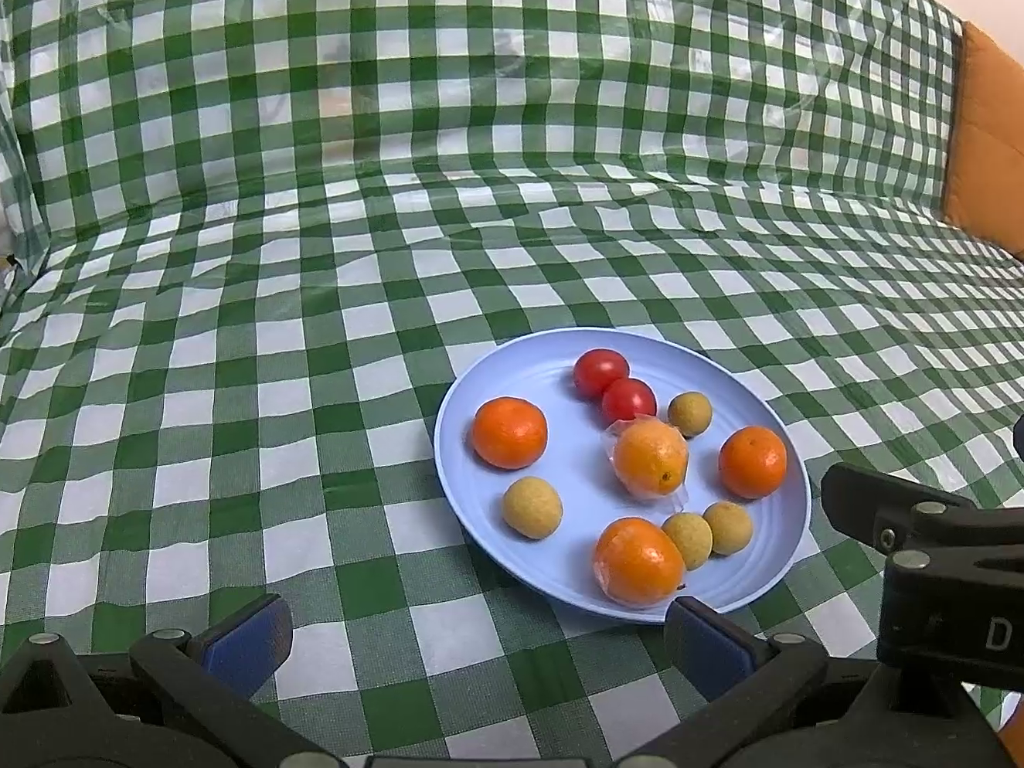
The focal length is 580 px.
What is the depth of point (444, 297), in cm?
40.2
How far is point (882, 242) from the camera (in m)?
0.60
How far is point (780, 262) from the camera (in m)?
0.50
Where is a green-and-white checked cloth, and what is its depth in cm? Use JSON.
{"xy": [294, 181], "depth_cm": 52.1}
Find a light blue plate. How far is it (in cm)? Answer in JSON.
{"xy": [534, 365], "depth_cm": 34.4}
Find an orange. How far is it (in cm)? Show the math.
Location: (508, 429)
Edges: (471, 433), (546, 433)
Apparent size = 546 - 471 = 75 px
Physical size ≈ 3.8 cm
Distance = focal length · physical size / apparent size = 580 · 3.8 / 75 = 29.4 cm
